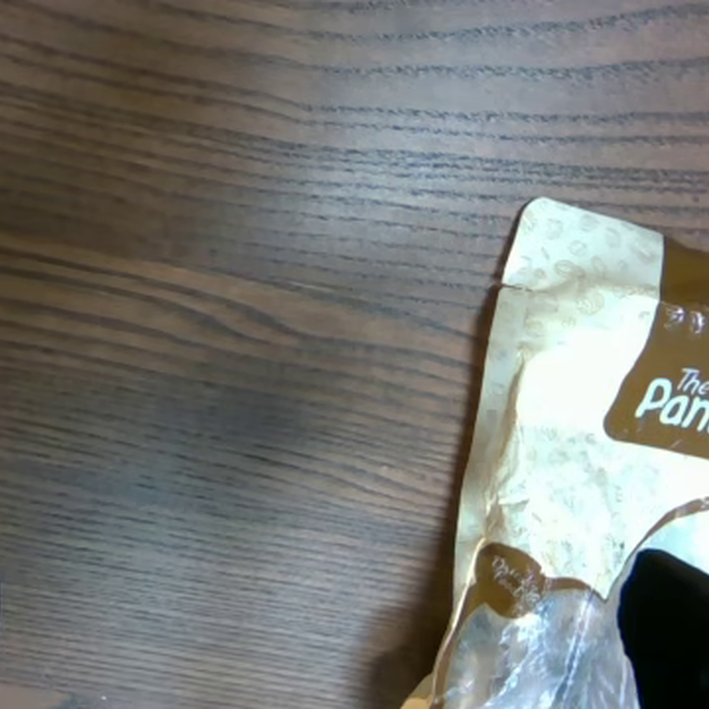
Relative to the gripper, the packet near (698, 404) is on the right.
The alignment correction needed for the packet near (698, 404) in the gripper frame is 0.124 m to the right and 0.026 m down.
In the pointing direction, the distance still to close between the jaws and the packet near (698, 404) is 0.096 m.
